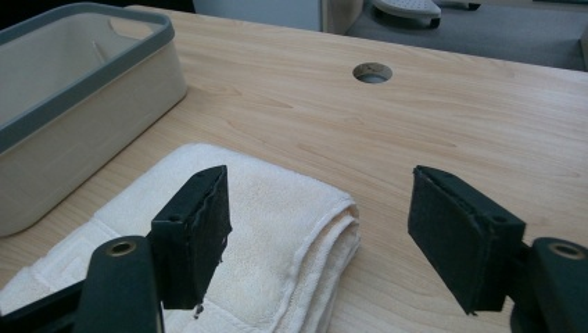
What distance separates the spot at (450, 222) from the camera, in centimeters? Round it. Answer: Close to 8 centimeters.
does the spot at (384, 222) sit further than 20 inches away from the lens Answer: no
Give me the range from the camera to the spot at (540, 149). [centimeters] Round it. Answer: That's 28 centimeters.
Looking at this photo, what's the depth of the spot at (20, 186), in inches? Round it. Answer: The depth is 9 inches.
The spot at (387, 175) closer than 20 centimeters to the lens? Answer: no
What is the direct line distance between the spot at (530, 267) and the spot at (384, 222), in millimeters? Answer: Around 180 millimeters.
